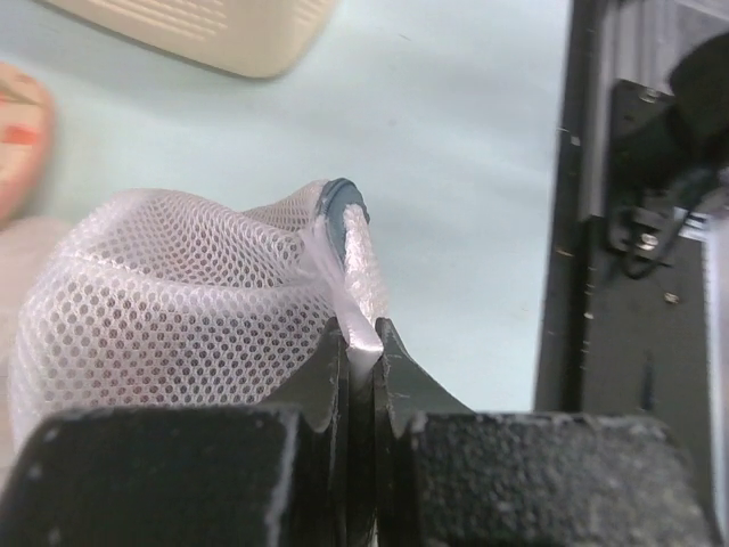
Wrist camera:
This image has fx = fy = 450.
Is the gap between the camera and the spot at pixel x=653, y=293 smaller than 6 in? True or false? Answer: False.
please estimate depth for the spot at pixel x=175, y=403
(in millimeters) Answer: That's 130 mm.
